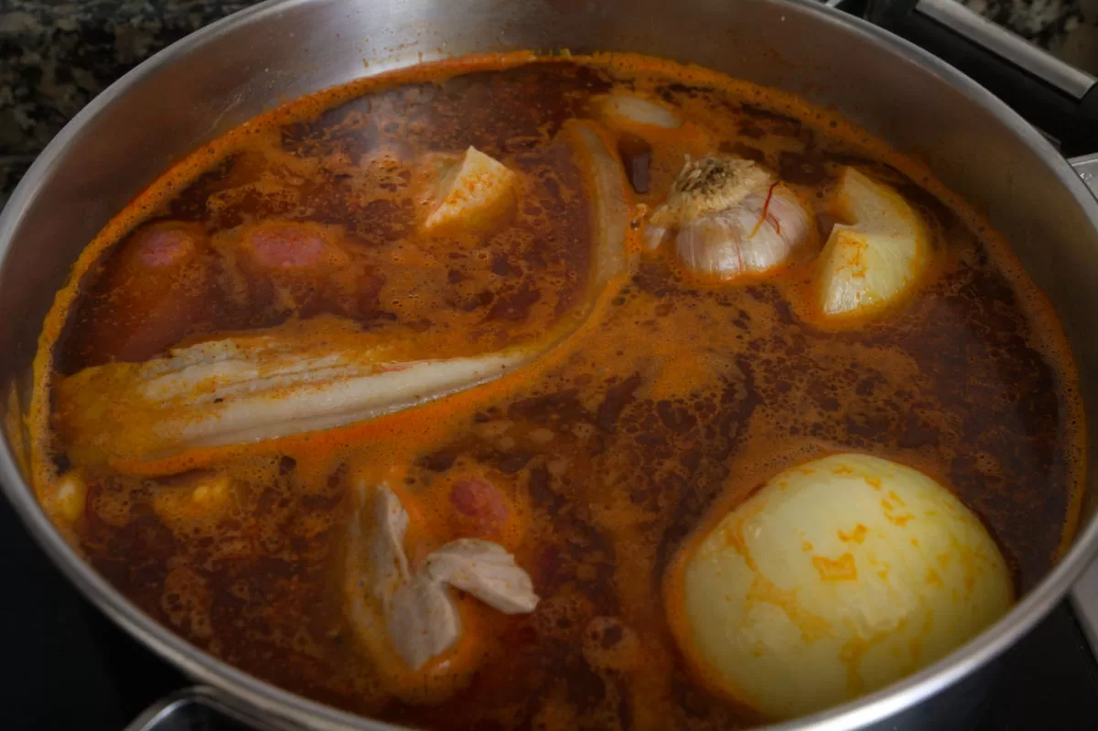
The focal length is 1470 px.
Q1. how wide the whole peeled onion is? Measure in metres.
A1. 0.075 m

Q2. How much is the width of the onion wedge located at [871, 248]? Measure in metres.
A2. 0.037 m

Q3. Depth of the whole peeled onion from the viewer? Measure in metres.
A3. 0.329 m

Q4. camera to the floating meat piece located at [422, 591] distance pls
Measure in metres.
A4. 0.340 m

